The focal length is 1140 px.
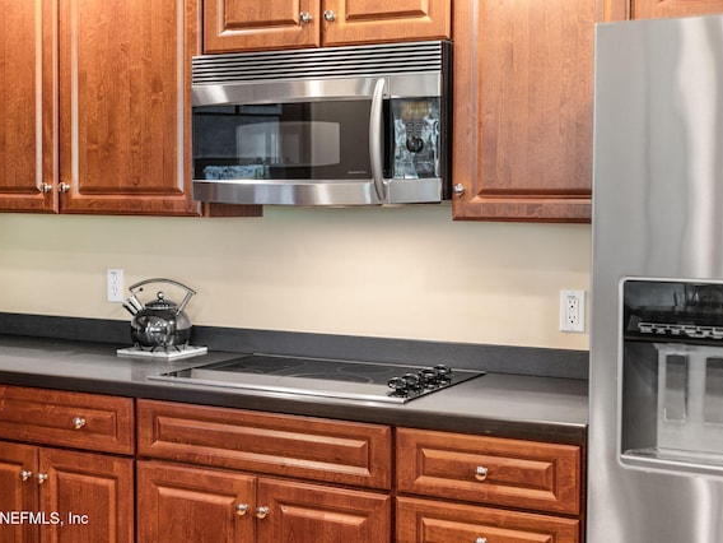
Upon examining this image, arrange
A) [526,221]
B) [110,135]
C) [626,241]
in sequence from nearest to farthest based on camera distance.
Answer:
[626,241]
[526,221]
[110,135]

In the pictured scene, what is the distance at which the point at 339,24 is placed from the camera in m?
3.06

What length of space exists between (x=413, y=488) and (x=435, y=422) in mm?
175

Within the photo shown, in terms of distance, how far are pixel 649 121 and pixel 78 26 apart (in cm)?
190

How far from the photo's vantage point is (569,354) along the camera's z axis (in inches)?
124

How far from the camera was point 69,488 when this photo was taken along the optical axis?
3.22 meters

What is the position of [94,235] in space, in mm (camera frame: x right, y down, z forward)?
(-915, -125, 3915)

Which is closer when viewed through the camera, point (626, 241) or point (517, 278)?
point (626, 241)

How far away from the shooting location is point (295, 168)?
10.3 ft

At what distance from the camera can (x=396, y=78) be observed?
116 inches

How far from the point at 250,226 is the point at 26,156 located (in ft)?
2.42

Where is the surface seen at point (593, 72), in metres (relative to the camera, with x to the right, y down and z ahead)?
(0.52, -0.45, 2.58)

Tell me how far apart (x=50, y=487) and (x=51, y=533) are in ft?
0.43

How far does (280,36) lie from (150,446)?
1172mm

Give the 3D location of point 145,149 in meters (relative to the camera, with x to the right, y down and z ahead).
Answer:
(-0.64, -0.36, 3.39)

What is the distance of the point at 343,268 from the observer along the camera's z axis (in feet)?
11.4

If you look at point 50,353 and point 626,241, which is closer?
point 626,241

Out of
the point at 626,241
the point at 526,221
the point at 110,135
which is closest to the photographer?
the point at 626,241

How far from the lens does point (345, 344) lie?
346 cm

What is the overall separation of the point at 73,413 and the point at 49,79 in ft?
3.51

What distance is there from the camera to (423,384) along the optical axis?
9.69 feet

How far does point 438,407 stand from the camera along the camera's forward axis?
2716 millimetres

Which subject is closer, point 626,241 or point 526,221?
point 626,241
